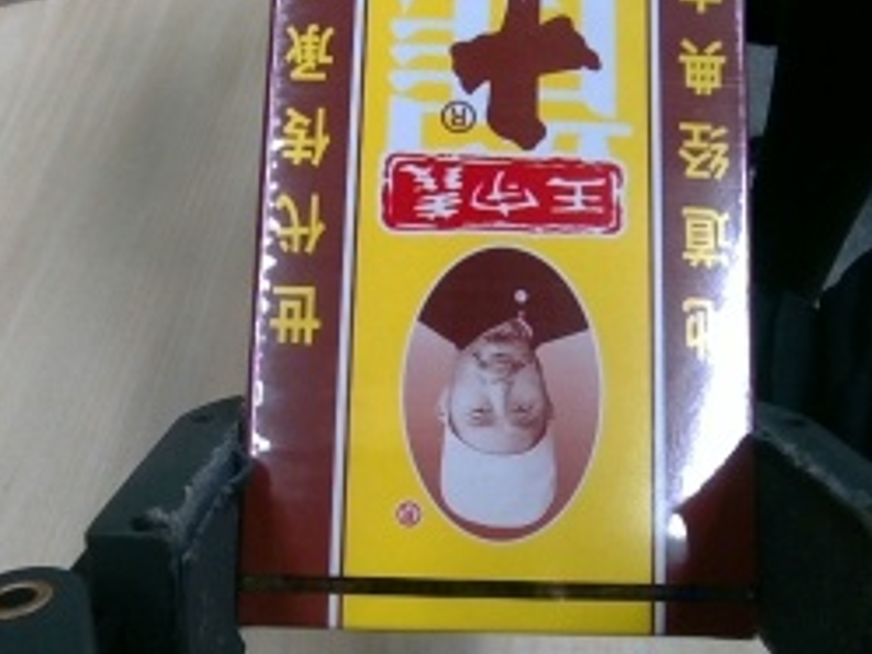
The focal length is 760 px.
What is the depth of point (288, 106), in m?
0.093
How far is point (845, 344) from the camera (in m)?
0.288
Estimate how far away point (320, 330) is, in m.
0.089
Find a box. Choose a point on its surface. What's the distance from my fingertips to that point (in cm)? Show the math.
Where the fingertips would meet: at (485, 453), depth ~ 11.4 cm
Box: at (499, 358), depth ~ 8.8 cm
Ahead = object depth - fingertip depth = 8.8 - 11.4 = -2.6 cm
Right of the fingertips ~ -0.1 cm
Down from the fingertips ~ -1.3 cm
Distance = sqrt(ahead**2 + right**2 + down**2) = sqrt((-2.6)**2 + (-0.1)**2 + (-1.3)**2) = 2.9 cm
